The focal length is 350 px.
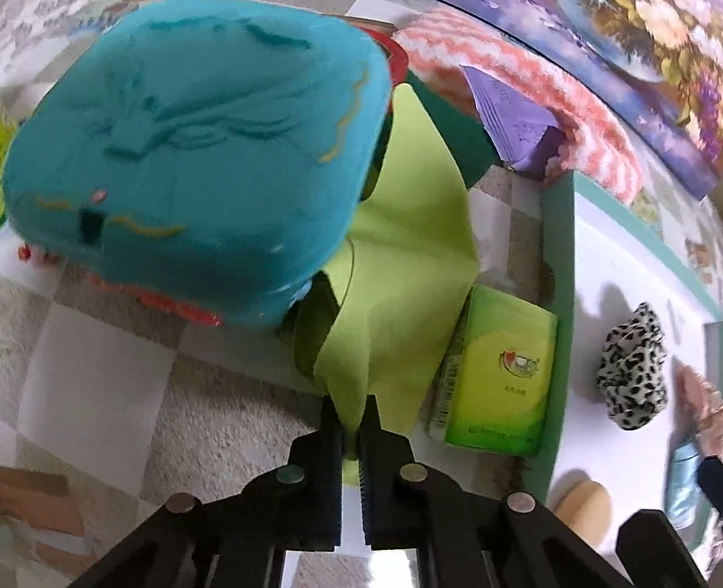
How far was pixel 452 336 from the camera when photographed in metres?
0.13

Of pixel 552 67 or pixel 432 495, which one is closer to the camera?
pixel 432 495

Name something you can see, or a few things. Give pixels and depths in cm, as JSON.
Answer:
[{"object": "green tissue packet", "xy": [505, 381], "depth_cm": 12.3}, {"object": "teal box", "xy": [198, 152], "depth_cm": 4.9}, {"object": "lime-green cloth", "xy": [402, 278], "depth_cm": 11.8}, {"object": "tray", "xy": [561, 267], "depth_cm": 14.9}]

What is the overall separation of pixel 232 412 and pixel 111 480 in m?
0.06

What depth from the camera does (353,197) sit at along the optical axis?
6.1cm

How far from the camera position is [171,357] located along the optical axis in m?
0.12

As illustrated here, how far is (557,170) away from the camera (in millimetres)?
166

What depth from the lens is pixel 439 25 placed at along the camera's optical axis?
0.556ft

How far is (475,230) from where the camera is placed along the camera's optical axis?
0.548 feet

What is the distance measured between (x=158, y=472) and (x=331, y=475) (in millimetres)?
75

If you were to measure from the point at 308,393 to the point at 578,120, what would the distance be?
19.1 cm

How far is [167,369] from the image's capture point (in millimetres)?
114

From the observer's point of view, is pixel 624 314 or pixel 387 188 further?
pixel 624 314

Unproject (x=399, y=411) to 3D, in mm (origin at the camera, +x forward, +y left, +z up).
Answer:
(123, -14, -43)

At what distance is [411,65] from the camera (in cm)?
17.2

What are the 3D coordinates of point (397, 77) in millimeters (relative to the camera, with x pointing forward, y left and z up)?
(126, -16, 92)

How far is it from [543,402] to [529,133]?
128 mm

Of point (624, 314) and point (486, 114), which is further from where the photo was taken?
point (624, 314)
